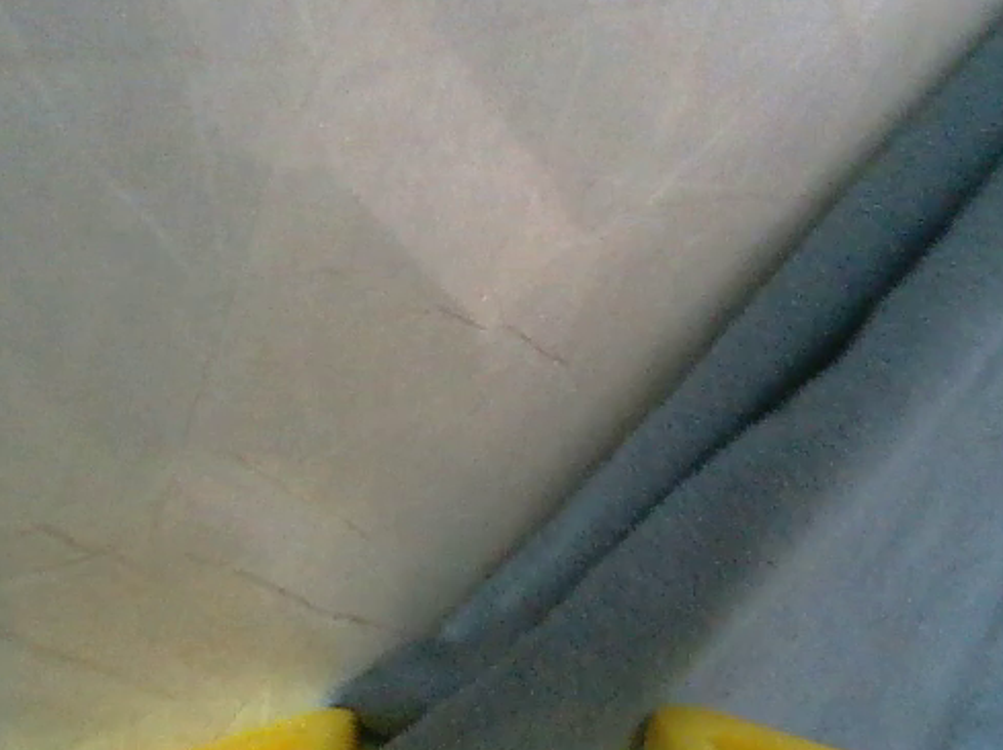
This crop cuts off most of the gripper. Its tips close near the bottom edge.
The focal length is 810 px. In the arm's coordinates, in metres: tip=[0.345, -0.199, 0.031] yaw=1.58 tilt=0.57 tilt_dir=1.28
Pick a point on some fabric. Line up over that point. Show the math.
Fabric: at (880, 527)
Where the gripper would land: (499, 747)
Offset right in the picture ≈ 0.067 m
Offset up in the picture ≈ 0.002 m
Picture right, in the arm's axes = (cos(yaw), sin(yaw)) = (cos(1.58), sin(1.58)) = (-0.009, 1.000)
Picture up, in the arm's axes = (-sin(yaw), cos(yaw)) = (-1.000, -0.009)
Move = offset right × picture right + offset up × picture up = 0.067 × (-0.009, 1.000) + 0.002 × (-1.000, -0.009) = (-0.003, 0.067) m
Target = tip + move = (0.345, -0.199) + (-0.003, 0.067) = (0.342, -0.132) m
Distance to move = √((-0.003)² + 0.067²) = 0.067 m
Lined up to begin with (within 0.02 m)? 0.067 ≥ 0.02, so no
